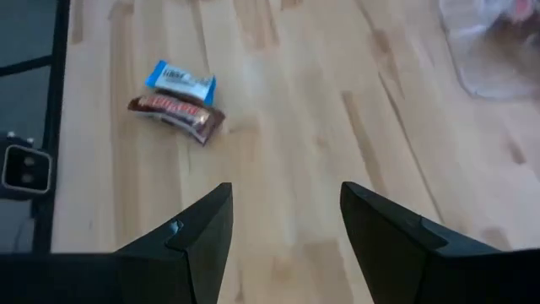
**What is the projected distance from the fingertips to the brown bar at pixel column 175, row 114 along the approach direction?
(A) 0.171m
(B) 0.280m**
(A) 0.171m

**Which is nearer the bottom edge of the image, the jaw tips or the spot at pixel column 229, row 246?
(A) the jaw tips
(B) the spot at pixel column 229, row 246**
(B) the spot at pixel column 229, row 246

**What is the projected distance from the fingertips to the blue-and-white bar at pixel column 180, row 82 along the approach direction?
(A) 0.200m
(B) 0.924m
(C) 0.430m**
(A) 0.200m

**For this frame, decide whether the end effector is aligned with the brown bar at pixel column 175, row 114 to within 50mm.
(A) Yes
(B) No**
(B) No

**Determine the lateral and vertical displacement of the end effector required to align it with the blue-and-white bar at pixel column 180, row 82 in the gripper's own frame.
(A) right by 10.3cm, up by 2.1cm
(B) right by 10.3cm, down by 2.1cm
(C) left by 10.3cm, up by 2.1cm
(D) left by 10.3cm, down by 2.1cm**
(C) left by 10.3cm, up by 2.1cm

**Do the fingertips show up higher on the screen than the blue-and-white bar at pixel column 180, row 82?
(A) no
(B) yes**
(A) no

